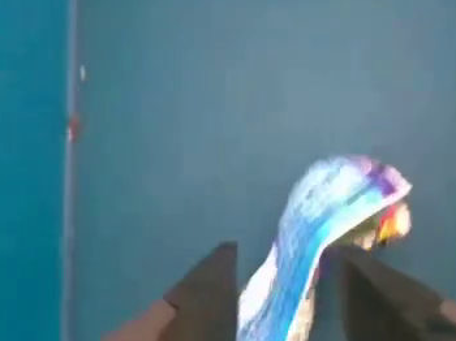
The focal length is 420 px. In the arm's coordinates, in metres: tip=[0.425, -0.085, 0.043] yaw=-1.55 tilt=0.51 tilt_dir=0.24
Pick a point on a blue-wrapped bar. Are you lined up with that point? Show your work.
Blue-wrapped bar: pixel (314, 246)
Spot straight below the gripper: (287, 268)
Gap right in the picture ~ 0.007 m
Gap up in the picture ~ 0.007 m
Picture right, in the arm's axes = (cos(yaw), sin(yaw)) = (cos(-1.55), sin(-1.55)) = (0.021, -1.000)
Picture up, in the arm's axes = (-sin(yaw), cos(yaw)) = (1.000, 0.021)
Move = gap right * picture right + gap up * picture up = 0.007 * (0.021, -1.000) + 0.007 * (1.000, 0.021) = (0.007, -0.007) m
Target = tip + move = (0.425, -0.085) + (0.007, -0.007) = (0.432, -0.092) m
Distance to move = sqrt(0.007**2 + (-0.007)**2) = 0.010 m
Lined up (within 0.02 m)? 0.010 < 0.02, so yes
